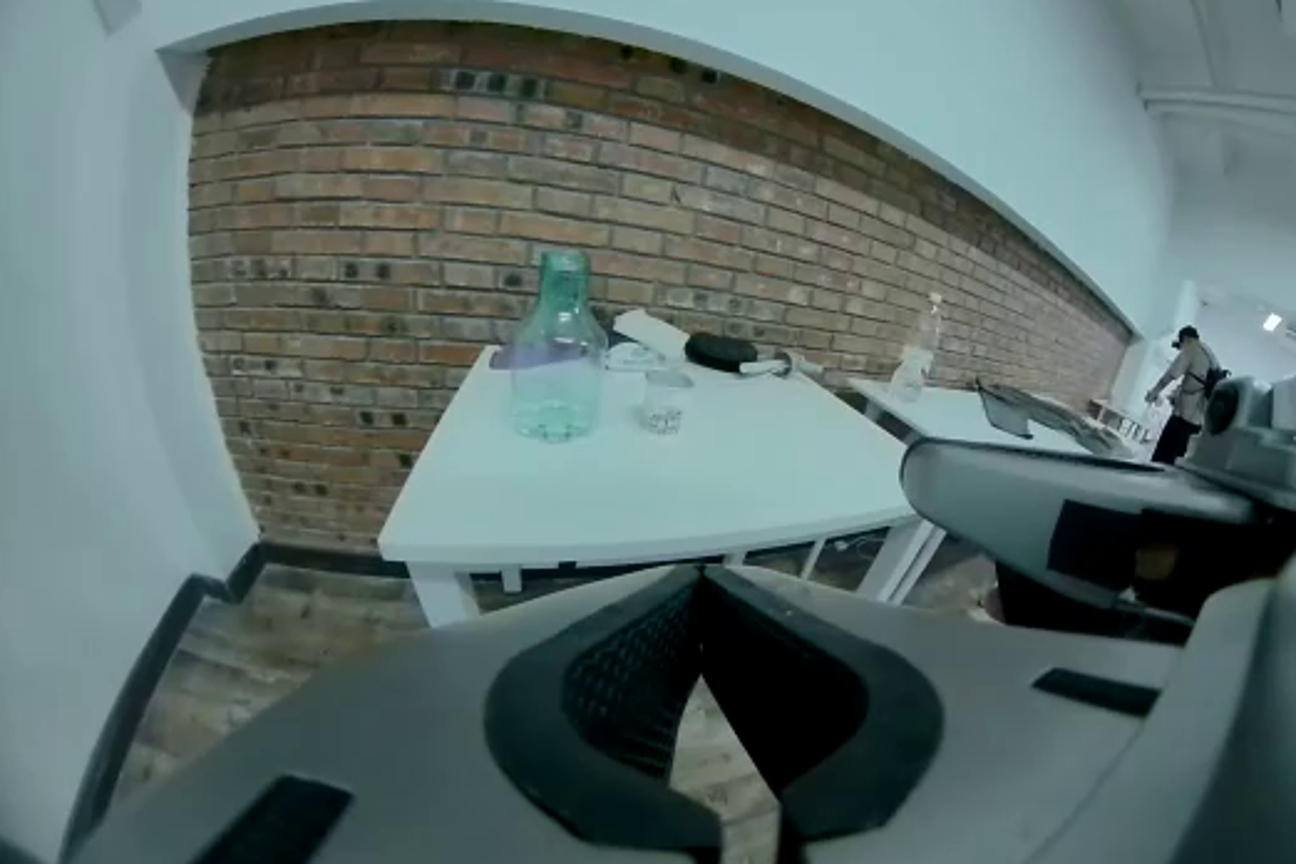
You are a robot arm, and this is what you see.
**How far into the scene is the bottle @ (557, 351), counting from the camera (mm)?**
434 millimetres.

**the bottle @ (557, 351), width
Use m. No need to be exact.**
0.12 metres.

